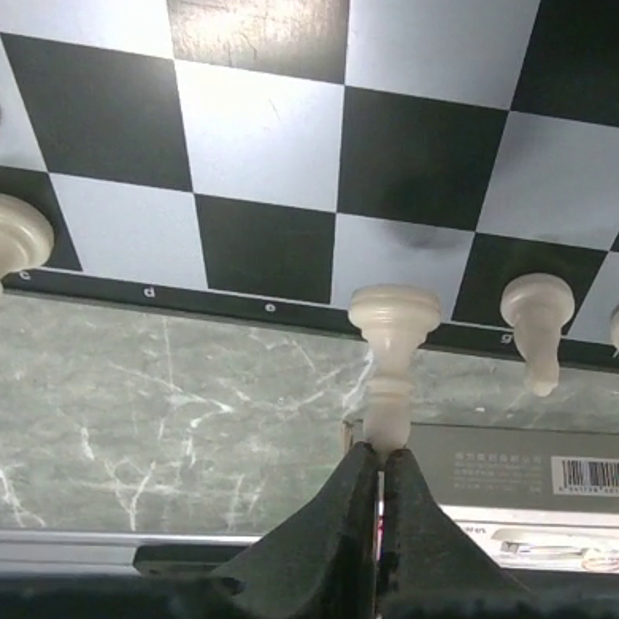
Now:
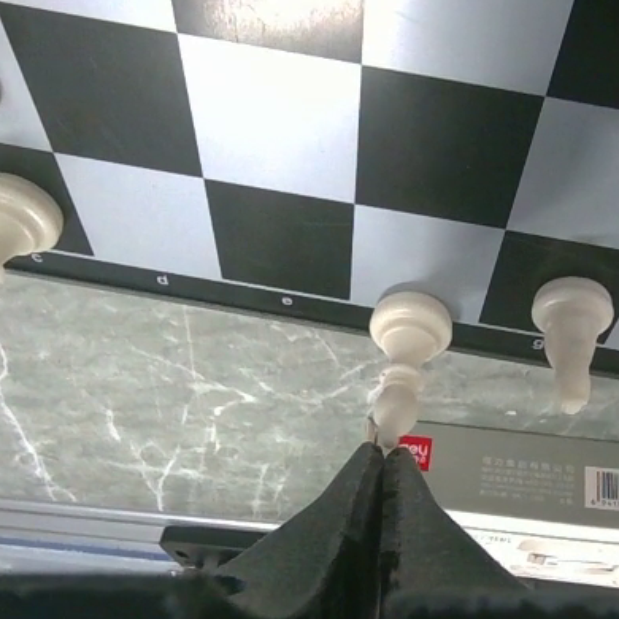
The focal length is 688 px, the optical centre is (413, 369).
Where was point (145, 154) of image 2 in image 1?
[138, 172]
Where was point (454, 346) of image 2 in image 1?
[428, 345]
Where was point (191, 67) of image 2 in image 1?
[185, 90]
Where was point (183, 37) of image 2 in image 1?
[180, 63]
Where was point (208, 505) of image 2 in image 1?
[182, 521]
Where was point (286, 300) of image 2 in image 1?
[269, 307]
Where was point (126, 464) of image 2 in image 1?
[99, 483]
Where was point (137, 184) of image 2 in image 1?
[129, 201]
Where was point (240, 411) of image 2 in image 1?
[217, 422]
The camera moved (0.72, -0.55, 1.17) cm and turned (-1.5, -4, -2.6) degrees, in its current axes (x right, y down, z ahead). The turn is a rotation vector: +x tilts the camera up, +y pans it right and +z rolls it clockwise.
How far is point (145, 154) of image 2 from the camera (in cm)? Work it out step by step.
Match in image 1: (138, 172)
Lens distortion: small
Corrected for the turn = (138, 172) rotated by (1.5, 4, 2.6) degrees = (200, 146)
Parallax in x = 200 - 145 = 55 px
Pixels from centre = 200 - 413 = -213 px
Depth = (focal length × move right - pixels from centre × move ahead) / parallax = (688 × 0.72 - (-213) × 1.17) / 55 = (495.36 - (-249.21)) / 55 = 744.57 / 55 = 13.5 cm
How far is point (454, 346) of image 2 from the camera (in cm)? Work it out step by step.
Match in image 1: (428, 345)
Lens distortion: small
Corrected for the turn = (428, 345) rotated by (1.5, 4, 2.6) degrees = (478, 329)
Parallax in x = 478 - 454 = 24 px
Pixels from centre = 478 - 413 = 65 px
Depth = (focal length × move right - pixels from centre × move ahead) / parallax = (688 × 0.72 - 65 × 1.17) / 24 = (495.36 - 76.05) / 24 = 419.31 / 24 = 17.5 cm
